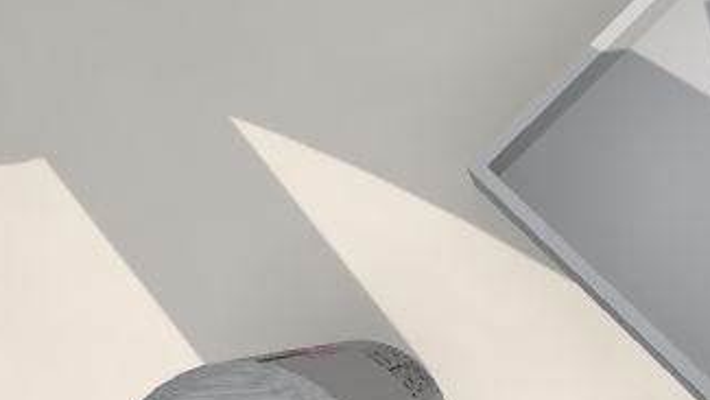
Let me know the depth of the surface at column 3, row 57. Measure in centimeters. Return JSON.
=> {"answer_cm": 32.8}
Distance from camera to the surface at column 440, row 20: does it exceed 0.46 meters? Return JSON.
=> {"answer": false}
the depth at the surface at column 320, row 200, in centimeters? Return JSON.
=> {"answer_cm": 30.3}
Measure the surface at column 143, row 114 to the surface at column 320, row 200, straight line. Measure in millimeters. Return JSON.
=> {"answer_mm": 66}
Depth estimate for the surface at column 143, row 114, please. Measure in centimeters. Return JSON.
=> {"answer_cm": 31.7}
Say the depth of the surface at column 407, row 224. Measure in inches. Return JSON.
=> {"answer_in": 11.7}
